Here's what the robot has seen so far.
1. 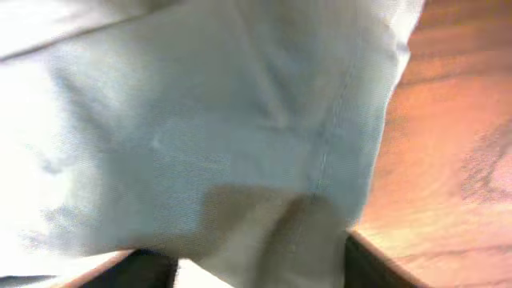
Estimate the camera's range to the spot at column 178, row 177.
Roughly 11 centimeters from the viewpoint.
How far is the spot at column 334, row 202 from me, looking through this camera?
It's about 11 centimeters away.
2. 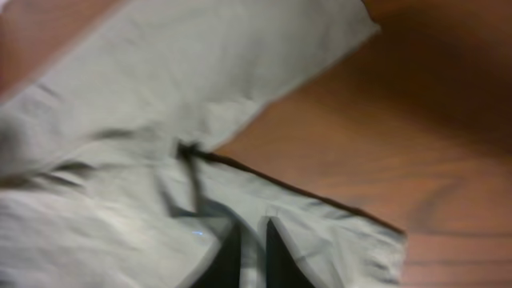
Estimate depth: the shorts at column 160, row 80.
I'd estimate 35 centimeters.
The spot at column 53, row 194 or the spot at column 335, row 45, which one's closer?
The spot at column 335, row 45 is closest.
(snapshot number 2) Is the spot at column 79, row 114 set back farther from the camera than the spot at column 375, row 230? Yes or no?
Yes
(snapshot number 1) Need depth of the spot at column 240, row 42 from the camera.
Looks like 10 centimeters.
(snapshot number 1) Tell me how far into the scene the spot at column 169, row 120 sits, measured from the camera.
I'd say 10 centimeters.
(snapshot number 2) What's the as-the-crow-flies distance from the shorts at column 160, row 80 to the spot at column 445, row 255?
Roughly 37 centimeters in a straight line.
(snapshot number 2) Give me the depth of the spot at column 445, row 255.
23 centimeters from the camera.
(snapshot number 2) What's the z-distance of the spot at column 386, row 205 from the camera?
Maybe 25 centimeters.
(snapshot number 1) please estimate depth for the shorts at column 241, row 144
10 centimeters, roughly.
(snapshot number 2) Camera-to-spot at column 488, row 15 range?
It's 24 centimeters away.
